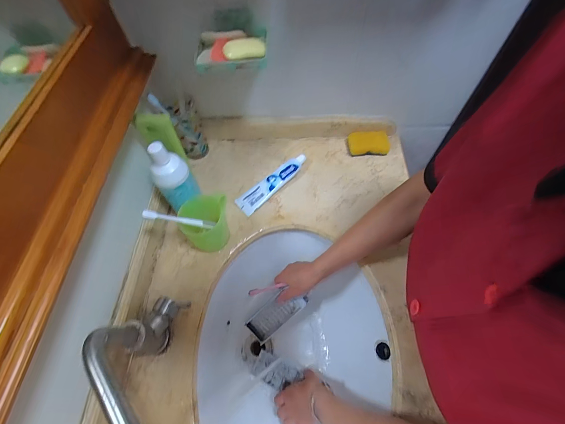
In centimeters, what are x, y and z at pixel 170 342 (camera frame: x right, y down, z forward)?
(-20.3, 23.6, 49.0)

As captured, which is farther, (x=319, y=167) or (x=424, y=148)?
(x=424, y=148)

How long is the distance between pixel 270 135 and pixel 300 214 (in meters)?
0.24

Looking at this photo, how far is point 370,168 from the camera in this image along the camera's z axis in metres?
0.67

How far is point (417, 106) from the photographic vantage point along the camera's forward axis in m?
0.68

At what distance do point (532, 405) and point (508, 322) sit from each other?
0.175ft

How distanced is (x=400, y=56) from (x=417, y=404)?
1.983 ft

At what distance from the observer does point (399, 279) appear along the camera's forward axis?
523mm

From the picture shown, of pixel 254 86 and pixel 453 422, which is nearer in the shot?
pixel 453 422

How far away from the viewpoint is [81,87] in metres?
0.36

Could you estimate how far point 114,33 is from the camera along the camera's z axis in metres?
0.42

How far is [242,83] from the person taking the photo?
562mm

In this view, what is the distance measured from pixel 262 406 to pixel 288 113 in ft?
2.14

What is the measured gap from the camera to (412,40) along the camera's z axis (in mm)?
514

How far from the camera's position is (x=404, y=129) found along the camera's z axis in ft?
2.36

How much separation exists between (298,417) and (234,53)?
649 millimetres

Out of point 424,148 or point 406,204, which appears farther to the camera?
point 424,148

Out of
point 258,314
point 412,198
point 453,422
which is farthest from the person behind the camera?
point 258,314

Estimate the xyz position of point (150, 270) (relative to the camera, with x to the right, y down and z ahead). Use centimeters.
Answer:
(-27.3, 11.9, 55.5)

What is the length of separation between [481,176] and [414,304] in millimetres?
161

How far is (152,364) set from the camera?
1.536ft

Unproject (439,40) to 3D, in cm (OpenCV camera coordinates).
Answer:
(29.1, -31.9, 53.5)

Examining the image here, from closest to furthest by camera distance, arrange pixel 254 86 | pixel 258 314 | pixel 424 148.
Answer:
pixel 254 86
pixel 258 314
pixel 424 148
